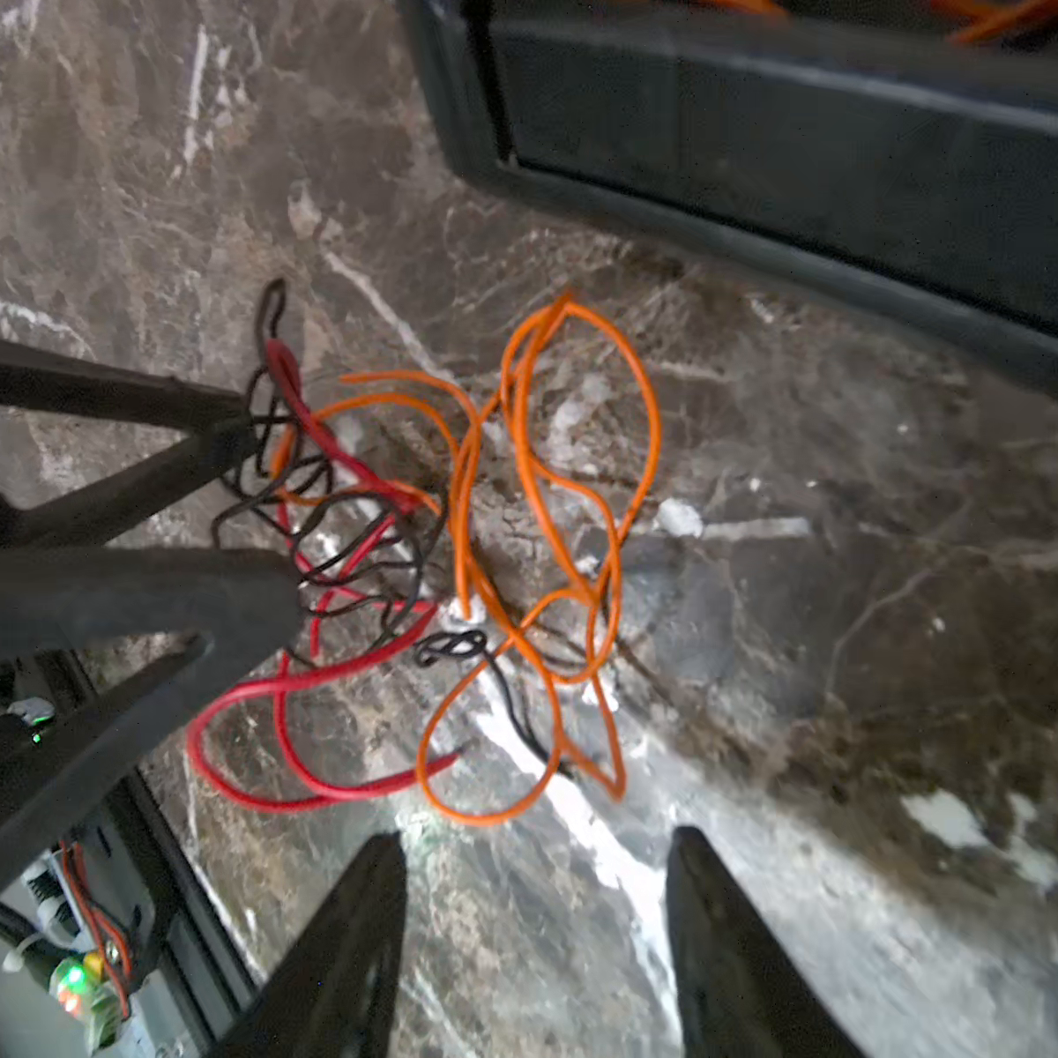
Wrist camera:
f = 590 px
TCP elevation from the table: 0.039 meters
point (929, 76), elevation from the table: 0.045 meters
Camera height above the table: 0.114 meters
